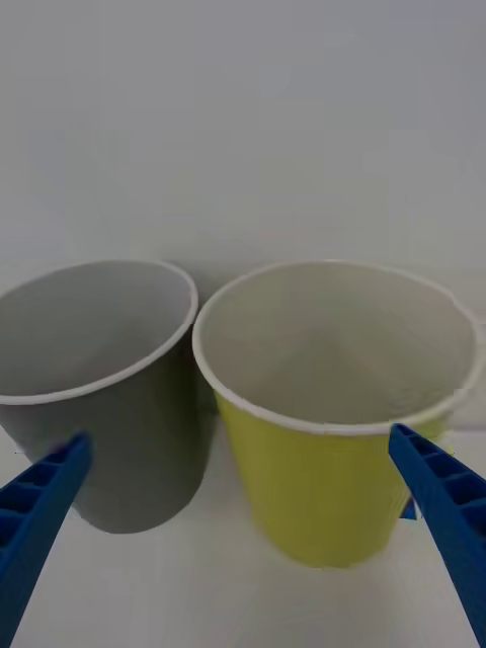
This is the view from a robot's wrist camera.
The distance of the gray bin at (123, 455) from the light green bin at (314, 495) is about 15.6 cm.
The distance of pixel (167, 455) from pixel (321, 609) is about 18.8 cm.
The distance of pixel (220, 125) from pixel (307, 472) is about 28.5 cm.
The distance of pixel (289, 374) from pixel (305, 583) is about 19.7 cm.
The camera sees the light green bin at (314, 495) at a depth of 27.8 cm.
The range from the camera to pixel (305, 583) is 35.7 cm.
